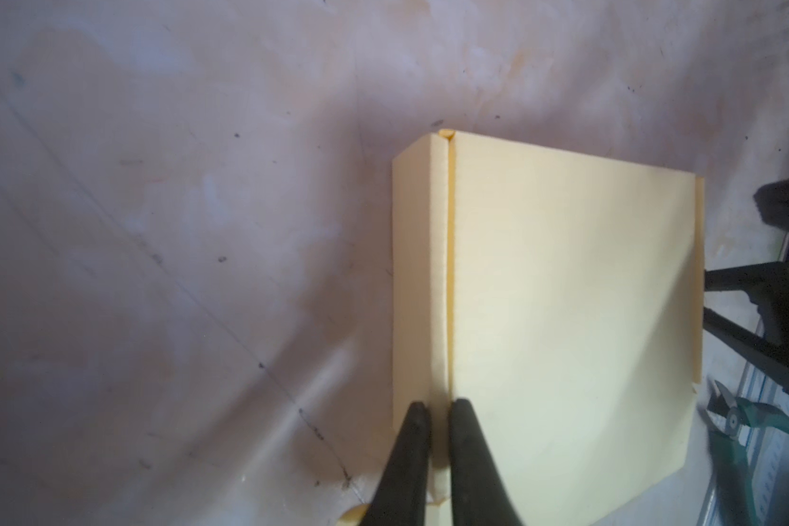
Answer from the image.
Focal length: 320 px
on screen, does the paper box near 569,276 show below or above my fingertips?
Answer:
In the 2D image, the paper box near 569,276 is above the fingertips.
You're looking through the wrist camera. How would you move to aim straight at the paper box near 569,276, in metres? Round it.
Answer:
Translate 0.05 meters right and 0.02 meters up.
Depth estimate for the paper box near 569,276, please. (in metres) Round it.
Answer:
Estimated at 0.12 meters.
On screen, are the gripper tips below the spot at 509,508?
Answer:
No.
